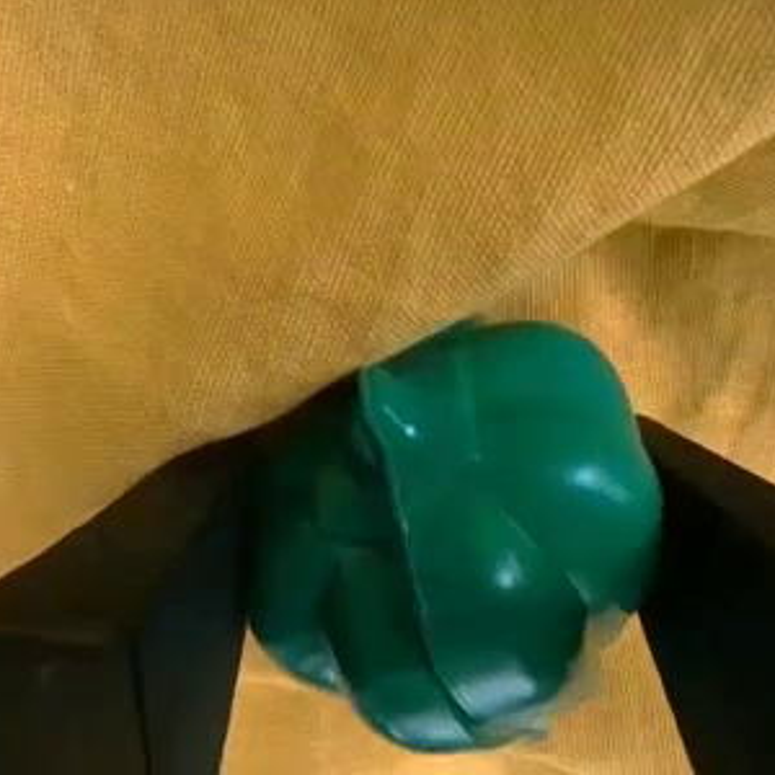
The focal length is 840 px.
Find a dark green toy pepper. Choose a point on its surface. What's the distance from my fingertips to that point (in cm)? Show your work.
Where the fingertips would meet: at (450, 455), depth ~ 10.9 cm
Dark green toy pepper: at (463, 494), depth ~ 8.2 cm
Forward = object depth - fingertip depth = 8.2 - 10.9 = -2.7 cm
Right of the fingertips ~ -0.1 cm
Down from the fingertips ~ -0.1 cm
Total distance = sqrt(forward**2 + right**2 + down**2) = sqrt((-2.7)**2 + (-0.1)**2 + (-0.1)**2) = 2.7 cm
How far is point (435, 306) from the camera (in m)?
0.08
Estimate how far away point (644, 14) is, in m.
0.07
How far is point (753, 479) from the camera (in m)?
0.09
